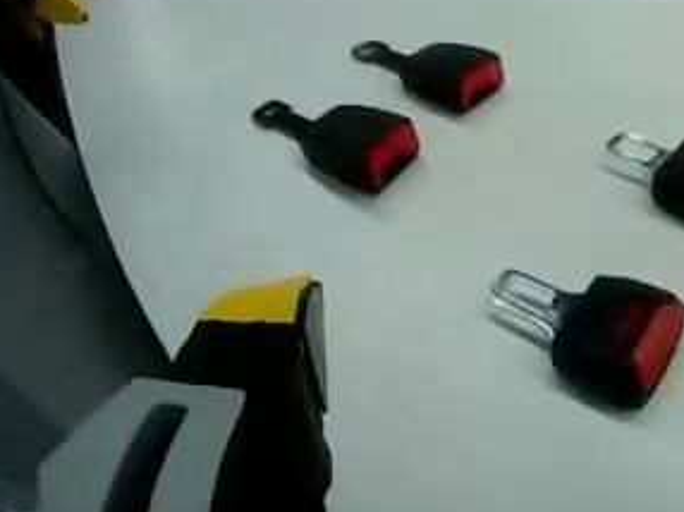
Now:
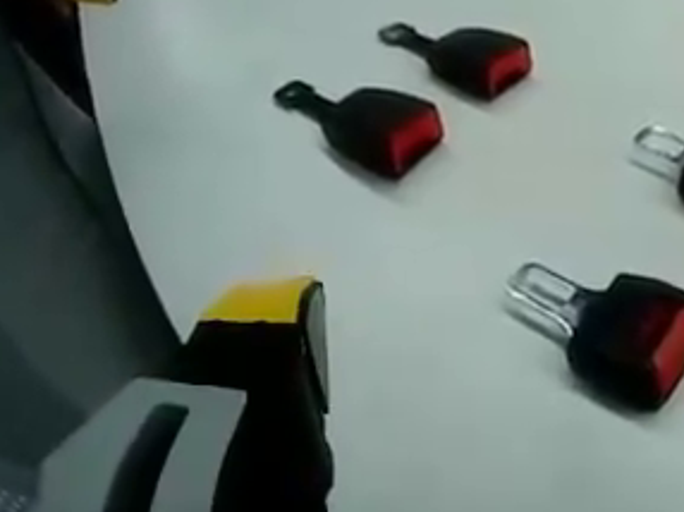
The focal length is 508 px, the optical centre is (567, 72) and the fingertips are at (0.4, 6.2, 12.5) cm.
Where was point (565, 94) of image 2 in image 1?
[537, 105]
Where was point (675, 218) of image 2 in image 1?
[648, 221]
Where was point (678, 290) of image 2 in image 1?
[654, 289]
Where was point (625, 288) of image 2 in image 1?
[603, 289]
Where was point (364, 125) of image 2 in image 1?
[342, 142]
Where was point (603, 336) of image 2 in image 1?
[585, 336]
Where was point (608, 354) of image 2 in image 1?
[591, 352]
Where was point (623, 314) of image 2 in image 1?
[602, 315]
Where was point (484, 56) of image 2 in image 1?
[456, 70]
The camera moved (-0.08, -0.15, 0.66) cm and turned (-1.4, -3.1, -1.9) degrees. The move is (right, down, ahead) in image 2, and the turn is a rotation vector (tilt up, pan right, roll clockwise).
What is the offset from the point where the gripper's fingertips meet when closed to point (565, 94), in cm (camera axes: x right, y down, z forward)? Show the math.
Match in image 1: (537, 105)
Lens distortion: small
Without the rotation = (537, 105) rotated by (1.4, 3.1, 1.9) degrees = (564, 92)
Parallax in y = 92 − 94 = -2 px, too small to triangulate
Depth by eye ≈ 37.9 cm
Right of the camera = (x − centre x) × depth / focal length = (565 − 567) × 37.9 / 508 = -0.1 cm
Down from the camera = (y − centre y) × depth / focal length = (94 − 72) × 37.9 / 508 = 1.6 cm
Offset = (right, down, depth) − fingertips = (-0.1, 1.6, 37.9) − (0.4, 6.2, 12.5) = (-0.5, -4.6, 25.4) cm
Between the fingers? no
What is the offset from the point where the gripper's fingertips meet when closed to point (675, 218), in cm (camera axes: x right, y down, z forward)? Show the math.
Match in image 1: (648, 221)
Lens distortion: small
Without the rotation = (648, 221) rotated by (1.4, 3.1, 1.9) degrees = (671, 212)
Parallax in y = 212 − 218 = -6 px, too small to triangulate
Depth by eye ≈ 27.2 cm
Right of the camera ≈ 6.1 cm
Down from the camera ≈ 8.2 cm
Offset = (right, down, depth) − fingertips = (6.1, 8.2, 27.2) − (0.4, 6.2, 12.5) = (5.7, 2.0, 14.7) cm
Between the fingers? no
